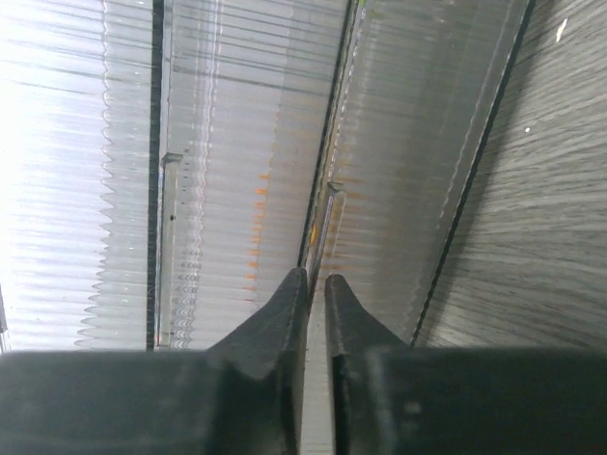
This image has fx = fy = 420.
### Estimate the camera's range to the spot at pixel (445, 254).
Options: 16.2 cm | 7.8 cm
16.2 cm

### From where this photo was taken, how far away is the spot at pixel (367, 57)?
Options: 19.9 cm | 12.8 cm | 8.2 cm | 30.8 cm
12.8 cm

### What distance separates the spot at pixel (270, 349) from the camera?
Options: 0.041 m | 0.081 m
0.081 m

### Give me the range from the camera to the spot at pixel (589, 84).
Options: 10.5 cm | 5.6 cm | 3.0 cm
10.5 cm

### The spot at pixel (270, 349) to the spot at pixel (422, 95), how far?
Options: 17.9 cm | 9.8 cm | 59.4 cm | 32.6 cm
9.8 cm

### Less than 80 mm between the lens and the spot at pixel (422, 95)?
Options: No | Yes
No

